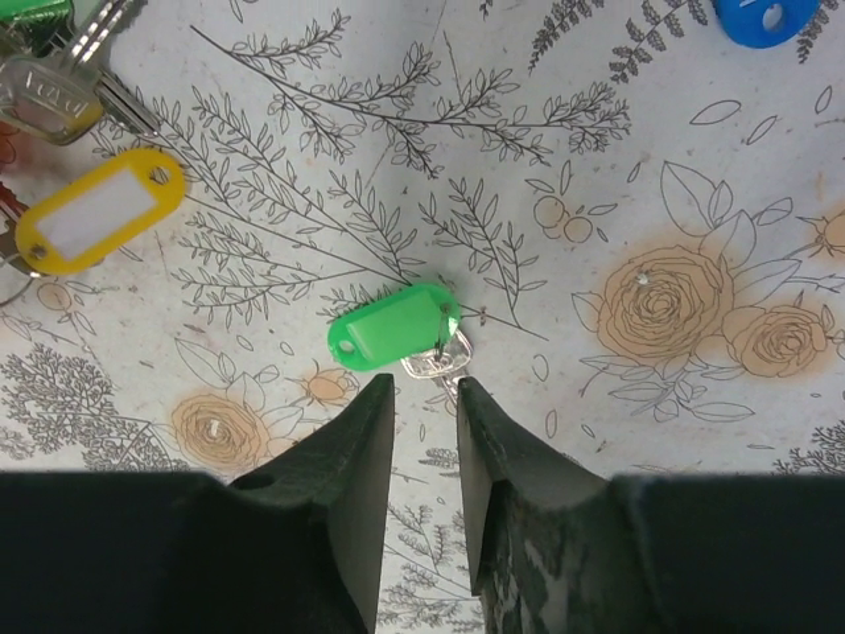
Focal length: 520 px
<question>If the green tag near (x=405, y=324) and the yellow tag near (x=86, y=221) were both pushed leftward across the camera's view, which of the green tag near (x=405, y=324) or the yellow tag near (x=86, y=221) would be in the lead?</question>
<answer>the yellow tag</answer>
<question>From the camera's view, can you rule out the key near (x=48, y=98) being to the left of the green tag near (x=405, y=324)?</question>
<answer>no</answer>
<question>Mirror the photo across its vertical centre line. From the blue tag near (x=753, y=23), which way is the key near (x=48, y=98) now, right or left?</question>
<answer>right</answer>
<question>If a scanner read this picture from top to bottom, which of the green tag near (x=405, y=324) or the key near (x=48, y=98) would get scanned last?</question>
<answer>the green tag</answer>
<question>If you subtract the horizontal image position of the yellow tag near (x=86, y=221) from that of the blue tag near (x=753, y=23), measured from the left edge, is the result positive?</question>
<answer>yes</answer>
